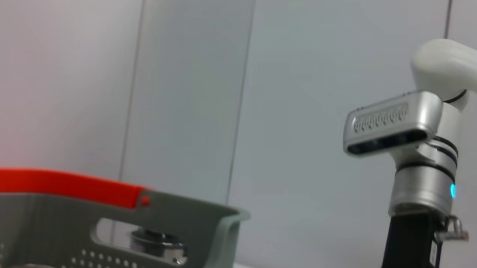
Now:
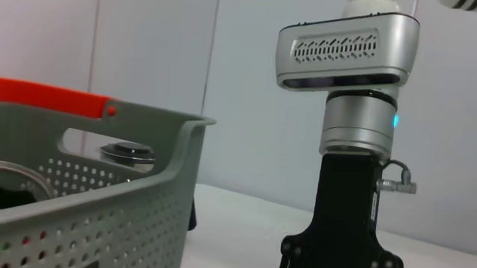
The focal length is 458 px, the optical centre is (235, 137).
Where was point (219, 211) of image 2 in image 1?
out of view
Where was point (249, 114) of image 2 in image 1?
[276, 190]
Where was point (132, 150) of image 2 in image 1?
[162, 235]
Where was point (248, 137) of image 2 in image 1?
[276, 213]
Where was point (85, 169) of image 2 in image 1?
[117, 260]
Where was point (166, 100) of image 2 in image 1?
[194, 178]
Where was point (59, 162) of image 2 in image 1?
[92, 254]
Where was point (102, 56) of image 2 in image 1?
[134, 140]
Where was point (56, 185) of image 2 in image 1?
out of view
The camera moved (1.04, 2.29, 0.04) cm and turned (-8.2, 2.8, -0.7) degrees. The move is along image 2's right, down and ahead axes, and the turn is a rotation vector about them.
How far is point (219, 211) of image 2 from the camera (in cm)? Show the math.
In image 1: out of view, so can't triangulate
Estimated depth: about 80.9 cm
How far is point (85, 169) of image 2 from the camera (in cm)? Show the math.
In image 1: (117, 260)
Lens distortion: small
Without the rotation = (117, 260) rotated by (8.2, -2.8, 0.7) degrees = (95, 192)
Shift in y = 192 - 169 = 23 px
Pixels from centre = 192 - 137 = 55 px
Depth = (focal length * move down - pixels from centre * move ahead) / shift = (458 * 2.29 - 55 * 0.04) / 23 = (1048.82 - 2.2) / 23 = 1046.62 / 23 = 45.5 cm
